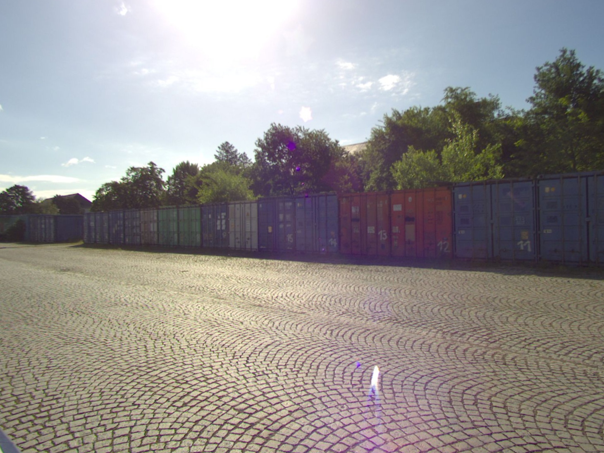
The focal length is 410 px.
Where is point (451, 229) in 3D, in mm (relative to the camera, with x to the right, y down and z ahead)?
(5070, 95, 13882)

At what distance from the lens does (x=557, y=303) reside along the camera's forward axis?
710 centimetres

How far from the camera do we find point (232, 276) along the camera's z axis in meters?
12.7

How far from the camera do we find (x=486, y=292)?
27.5ft

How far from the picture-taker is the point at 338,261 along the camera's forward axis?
16639 mm

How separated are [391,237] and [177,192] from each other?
6050cm

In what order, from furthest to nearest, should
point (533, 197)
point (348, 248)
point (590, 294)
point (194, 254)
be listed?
point (194, 254)
point (348, 248)
point (533, 197)
point (590, 294)

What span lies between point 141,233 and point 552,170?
27.6 meters

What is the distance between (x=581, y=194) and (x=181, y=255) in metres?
18.5

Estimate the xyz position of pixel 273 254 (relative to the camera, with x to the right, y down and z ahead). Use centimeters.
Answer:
(-137, 131, 1983)

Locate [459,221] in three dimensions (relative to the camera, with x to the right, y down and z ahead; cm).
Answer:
(528, -17, 1373)

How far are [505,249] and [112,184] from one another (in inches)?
3109

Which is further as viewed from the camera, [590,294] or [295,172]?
[295,172]

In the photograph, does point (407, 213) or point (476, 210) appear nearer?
point (476, 210)

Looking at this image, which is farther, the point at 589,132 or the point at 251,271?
the point at 589,132

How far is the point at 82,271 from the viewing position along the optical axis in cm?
1614

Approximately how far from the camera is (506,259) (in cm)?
1275

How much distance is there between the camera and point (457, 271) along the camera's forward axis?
12004mm

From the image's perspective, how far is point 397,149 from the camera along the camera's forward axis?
3762 cm

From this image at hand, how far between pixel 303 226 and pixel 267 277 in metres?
6.56

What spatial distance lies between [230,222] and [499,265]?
45.3 ft

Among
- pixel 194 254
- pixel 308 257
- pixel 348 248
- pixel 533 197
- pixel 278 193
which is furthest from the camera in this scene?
pixel 278 193

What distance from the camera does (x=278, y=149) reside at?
4779cm
